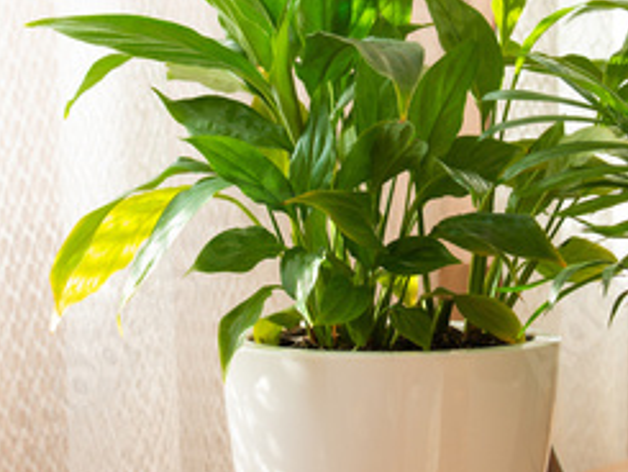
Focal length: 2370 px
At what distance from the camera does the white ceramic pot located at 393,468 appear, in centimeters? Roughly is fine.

The white ceramic pot located at 393,468 is at a depth of 120 cm.

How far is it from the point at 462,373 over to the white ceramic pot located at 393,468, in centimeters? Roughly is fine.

Between the point at 462,373 and the white ceramic pot located at 393,468, the distance is 6 cm.

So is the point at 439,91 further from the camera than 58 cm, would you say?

yes

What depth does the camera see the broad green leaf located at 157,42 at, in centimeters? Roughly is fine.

The z-distance from the camera to the broad green leaf located at 157,42 is 123 cm.

